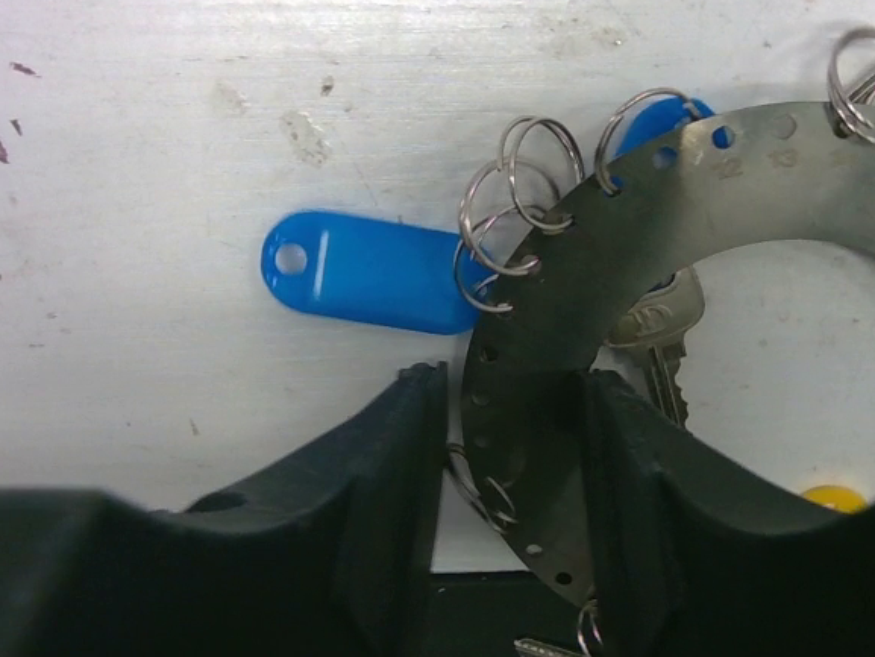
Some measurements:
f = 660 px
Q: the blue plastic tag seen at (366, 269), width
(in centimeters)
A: 2 centimeters
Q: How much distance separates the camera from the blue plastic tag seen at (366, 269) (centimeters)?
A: 14 centimeters
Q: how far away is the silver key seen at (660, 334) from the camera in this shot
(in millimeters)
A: 144 millimeters
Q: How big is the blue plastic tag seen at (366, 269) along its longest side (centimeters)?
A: 4 centimeters
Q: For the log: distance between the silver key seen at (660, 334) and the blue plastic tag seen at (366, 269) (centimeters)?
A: 6 centimeters
